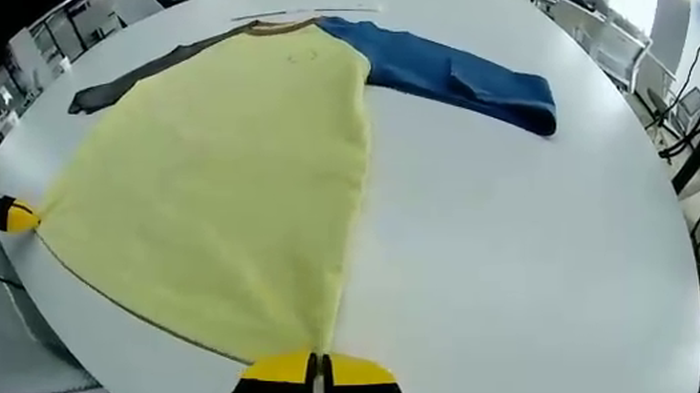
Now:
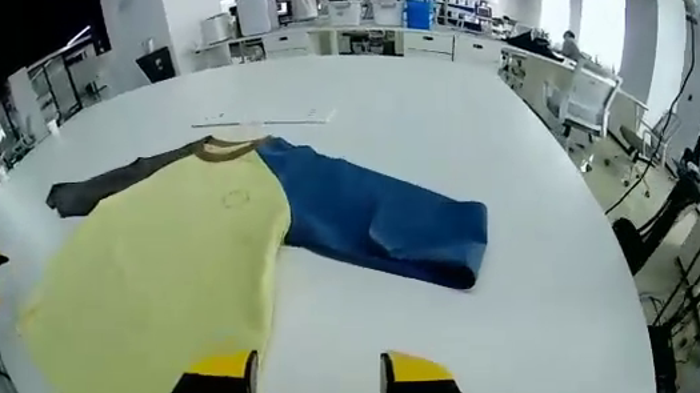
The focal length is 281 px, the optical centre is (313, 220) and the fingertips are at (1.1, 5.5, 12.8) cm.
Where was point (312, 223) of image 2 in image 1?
[393, 69]
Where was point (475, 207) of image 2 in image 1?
[540, 80]
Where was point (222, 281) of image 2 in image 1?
[303, 113]
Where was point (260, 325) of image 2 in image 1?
[359, 138]
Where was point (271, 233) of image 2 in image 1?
[352, 75]
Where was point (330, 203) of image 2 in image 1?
[405, 58]
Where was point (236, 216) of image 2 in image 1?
[307, 67]
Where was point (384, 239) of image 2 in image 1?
[469, 83]
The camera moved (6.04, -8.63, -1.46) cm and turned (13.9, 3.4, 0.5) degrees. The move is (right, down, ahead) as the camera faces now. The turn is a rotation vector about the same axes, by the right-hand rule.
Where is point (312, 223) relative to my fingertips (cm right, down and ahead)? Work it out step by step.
In image 1: (393, 69)
Lens distortion: too large to triangulate
Depth ~ 27.2 cm
Right of the camera = (x - centre x) * depth / focal length = (312 - 313) * 27.2 / 281 = -0.1 cm
Down from the camera = (y - centre y) * depth / focal length = (223 - 220) * 27.2 / 281 = 0.3 cm
Offset = (right, down, depth) - fingertips = (-0.1, 0.3, 27.2) - (1.1, 5.5, 12.8) = (-1.2, -5.2, 14.4) cm
If I closed now, would that point be between the fingertips? no
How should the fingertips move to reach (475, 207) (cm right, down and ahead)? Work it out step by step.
In image 1: (540, 80)
Lens distortion: too large to triangulate
Depth ~ 26.0 cm
Right of the camera ~ 17.0 cm
Down from the camera ~ -1.4 cm
Offset = (right, down, depth) - fingertips = (17.0, -1.4, 26.0) - (1.1, 5.5, 12.8) = (15.9, -6.9, 13.2) cm
If I closed now, would that point be between the fingertips? no
